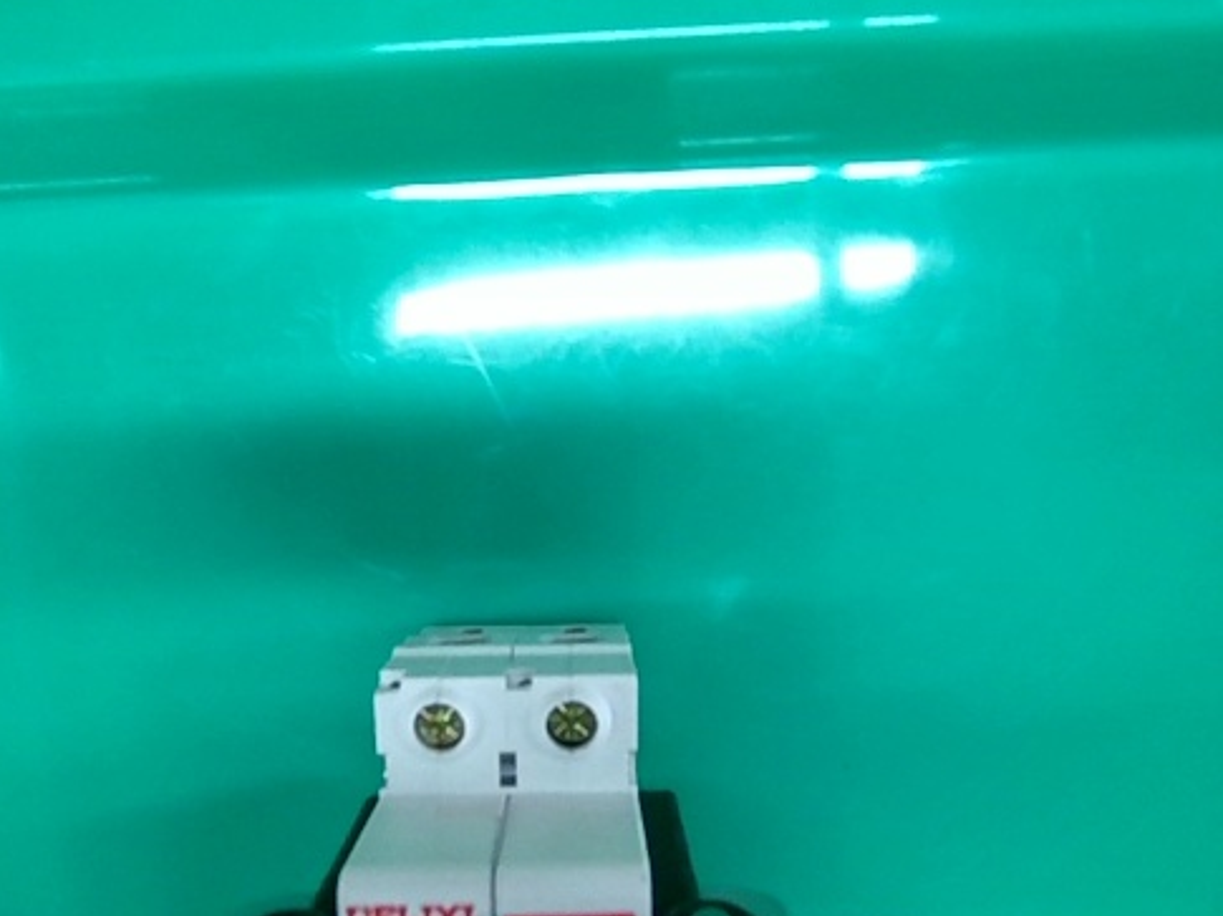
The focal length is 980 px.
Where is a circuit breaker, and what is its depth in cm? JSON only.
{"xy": [495, 876], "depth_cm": 11.7}
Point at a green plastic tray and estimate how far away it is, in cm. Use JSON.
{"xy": [876, 324], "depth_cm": 16.9}
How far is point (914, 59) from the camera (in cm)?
14.7
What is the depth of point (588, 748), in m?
0.134
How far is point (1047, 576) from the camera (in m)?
0.175
